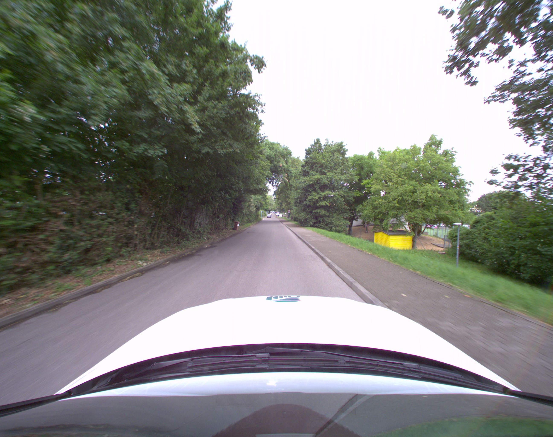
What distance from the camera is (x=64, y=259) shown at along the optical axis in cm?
454

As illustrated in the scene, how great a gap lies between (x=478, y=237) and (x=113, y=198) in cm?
2651

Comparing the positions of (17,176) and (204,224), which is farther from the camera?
(204,224)

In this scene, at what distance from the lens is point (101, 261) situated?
17.8ft

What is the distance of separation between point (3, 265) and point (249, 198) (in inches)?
848

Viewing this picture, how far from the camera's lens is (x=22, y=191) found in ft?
12.3

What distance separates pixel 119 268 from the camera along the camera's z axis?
5.68 m

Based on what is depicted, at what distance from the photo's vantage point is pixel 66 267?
466 cm

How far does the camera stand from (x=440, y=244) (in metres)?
28.1

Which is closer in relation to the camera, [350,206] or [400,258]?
[400,258]

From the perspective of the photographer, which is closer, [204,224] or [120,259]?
[120,259]

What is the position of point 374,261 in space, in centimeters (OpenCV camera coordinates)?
(298, 140, 658)

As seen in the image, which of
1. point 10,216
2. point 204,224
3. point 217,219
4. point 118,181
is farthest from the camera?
point 217,219

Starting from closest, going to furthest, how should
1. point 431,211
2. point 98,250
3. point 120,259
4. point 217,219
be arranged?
point 98,250
point 120,259
point 217,219
point 431,211

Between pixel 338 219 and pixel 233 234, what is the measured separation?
53.3ft

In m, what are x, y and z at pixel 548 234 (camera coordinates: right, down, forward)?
(17.90, 1.15, 13.82)

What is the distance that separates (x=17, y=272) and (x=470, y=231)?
27.9m

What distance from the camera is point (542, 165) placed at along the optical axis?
6806mm

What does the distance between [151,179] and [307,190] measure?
22.6m

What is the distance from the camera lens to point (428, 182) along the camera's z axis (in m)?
23.9

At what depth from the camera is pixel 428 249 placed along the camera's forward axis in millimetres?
24319

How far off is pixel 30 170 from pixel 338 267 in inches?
279

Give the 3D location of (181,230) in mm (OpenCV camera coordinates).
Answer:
(-4975, 658, 10449)
